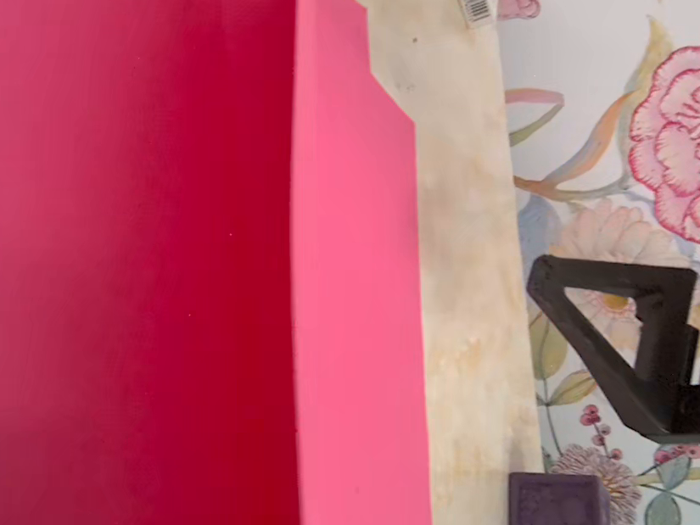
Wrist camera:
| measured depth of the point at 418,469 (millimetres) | 244 |
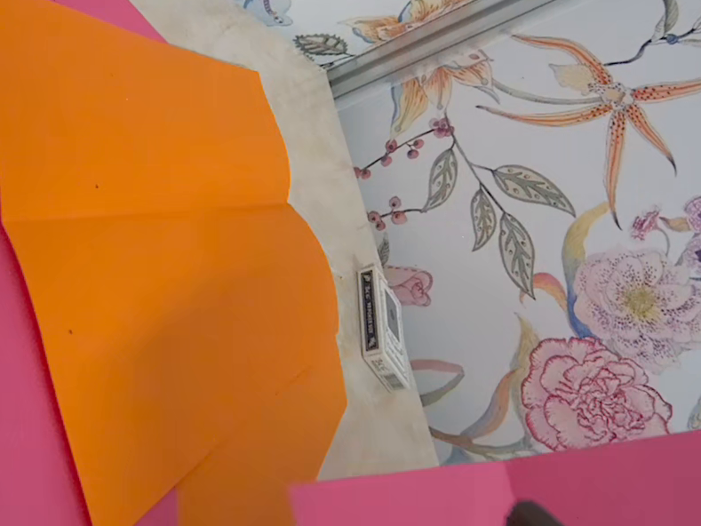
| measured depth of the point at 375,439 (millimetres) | 518 |
